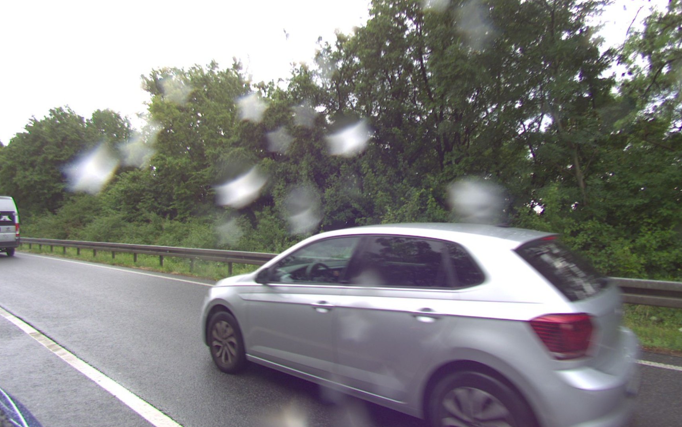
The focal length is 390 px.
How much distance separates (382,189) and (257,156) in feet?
26.5

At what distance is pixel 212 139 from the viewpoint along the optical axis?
19219mm

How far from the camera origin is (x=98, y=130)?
41588 mm

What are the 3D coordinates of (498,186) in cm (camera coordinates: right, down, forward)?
(352, -59, 894)

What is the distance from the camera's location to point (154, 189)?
69.2 ft

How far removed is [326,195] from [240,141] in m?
7.70

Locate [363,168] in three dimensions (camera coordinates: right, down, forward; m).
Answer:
(0.73, -1.40, 12.65)

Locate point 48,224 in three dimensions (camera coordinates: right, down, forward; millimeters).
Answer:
(-19704, 750, 26145)

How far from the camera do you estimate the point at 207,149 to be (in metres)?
19.9

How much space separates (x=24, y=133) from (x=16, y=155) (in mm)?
1930

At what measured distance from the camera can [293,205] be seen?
53.1ft

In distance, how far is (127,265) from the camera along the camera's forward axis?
45.8 feet

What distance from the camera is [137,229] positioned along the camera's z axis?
20720 millimetres

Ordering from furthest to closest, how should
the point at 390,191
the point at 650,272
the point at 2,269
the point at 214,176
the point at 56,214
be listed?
the point at 56,214 > the point at 214,176 > the point at 2,269 > the point at 390,191 > the point at 650,272

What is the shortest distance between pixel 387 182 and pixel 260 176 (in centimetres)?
654

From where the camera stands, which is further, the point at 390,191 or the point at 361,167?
the point at 361,167

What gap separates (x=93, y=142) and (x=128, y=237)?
20.6m

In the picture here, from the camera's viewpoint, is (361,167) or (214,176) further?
(214,176)

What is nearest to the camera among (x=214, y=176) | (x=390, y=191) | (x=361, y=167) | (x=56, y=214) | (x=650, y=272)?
(x=650, y=272)

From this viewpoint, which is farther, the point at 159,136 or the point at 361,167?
the point at 159,136

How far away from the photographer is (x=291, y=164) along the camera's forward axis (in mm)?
16526

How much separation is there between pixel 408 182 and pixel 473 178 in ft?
6.81

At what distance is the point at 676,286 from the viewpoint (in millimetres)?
2762
